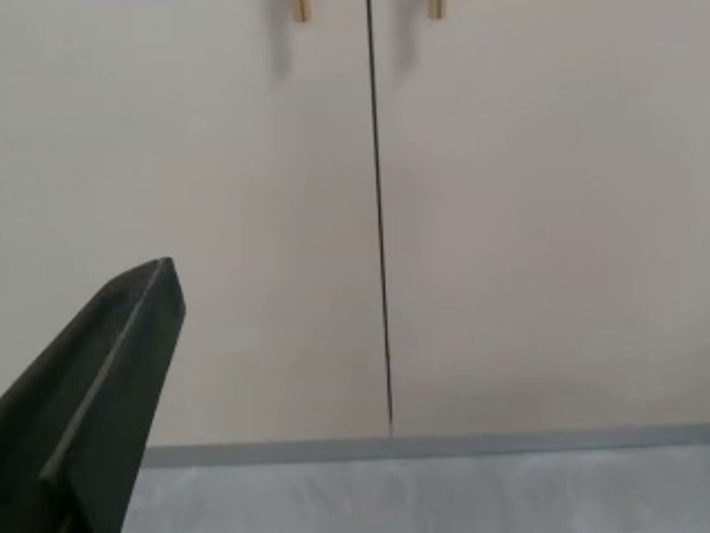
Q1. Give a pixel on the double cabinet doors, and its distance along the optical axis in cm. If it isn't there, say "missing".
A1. 583,146, 51.9 cm

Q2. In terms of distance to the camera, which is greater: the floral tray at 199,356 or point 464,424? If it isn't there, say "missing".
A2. missing

